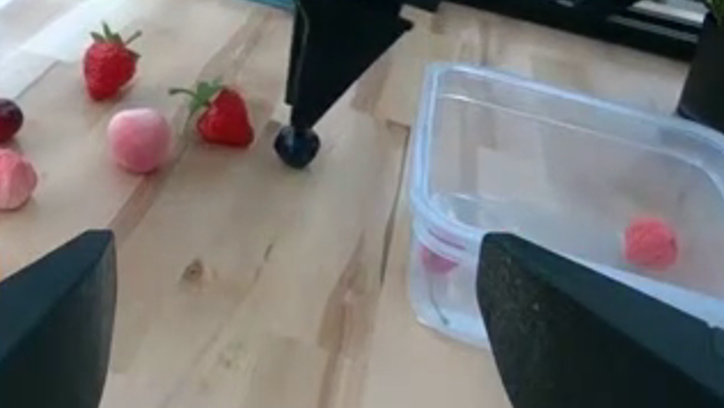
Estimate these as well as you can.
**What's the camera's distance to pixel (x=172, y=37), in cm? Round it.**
Roughly 53 cm

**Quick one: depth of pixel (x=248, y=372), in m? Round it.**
Roughly 0.30 m

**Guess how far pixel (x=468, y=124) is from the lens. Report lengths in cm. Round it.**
Roughly 50 cm

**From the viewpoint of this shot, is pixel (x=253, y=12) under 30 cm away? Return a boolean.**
False

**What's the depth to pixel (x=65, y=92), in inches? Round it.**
Roughly 17 in

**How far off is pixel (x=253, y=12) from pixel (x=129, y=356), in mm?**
Roughly 379 mm

